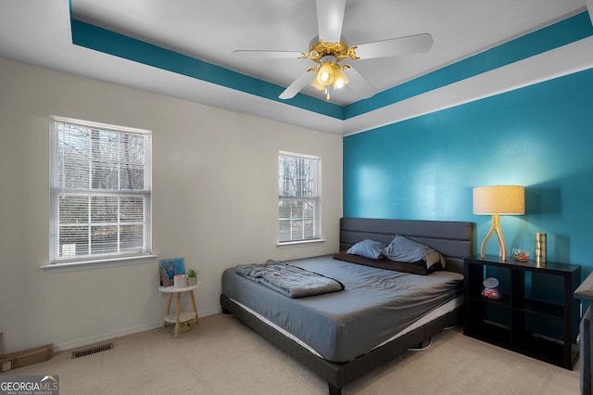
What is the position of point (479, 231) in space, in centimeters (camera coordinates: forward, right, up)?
(326, 206, -38)

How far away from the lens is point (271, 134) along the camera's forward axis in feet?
13.1

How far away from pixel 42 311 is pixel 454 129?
4.59m

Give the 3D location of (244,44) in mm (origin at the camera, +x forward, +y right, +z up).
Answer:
(2693, -489, 1423)

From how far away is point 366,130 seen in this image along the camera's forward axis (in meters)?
4.50

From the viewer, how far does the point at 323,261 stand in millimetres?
3877

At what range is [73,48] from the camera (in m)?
2.30

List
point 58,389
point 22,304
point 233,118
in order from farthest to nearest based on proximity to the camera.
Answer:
point 233,118 > point 22,304 > point 58,389

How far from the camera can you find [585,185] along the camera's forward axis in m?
2.59

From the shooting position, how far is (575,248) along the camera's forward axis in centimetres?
262

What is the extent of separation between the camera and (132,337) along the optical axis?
112 inches

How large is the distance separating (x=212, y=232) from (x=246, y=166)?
0.95 m

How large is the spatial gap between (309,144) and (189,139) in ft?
6.00

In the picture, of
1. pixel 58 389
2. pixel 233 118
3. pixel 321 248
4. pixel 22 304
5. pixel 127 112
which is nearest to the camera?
pixel 58 389

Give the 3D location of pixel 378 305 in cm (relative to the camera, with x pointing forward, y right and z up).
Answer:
(220, 62, -82)

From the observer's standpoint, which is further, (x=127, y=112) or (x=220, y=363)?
(x=127, y=112)

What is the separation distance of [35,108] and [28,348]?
6.74ft

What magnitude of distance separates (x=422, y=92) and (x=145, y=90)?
3051 millimetres

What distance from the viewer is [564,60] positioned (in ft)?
8.29

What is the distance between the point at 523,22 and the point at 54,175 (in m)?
4.28

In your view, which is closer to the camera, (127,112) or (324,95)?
(127,112)

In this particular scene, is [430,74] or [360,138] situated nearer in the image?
[430,74]

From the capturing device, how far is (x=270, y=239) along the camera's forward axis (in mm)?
3963
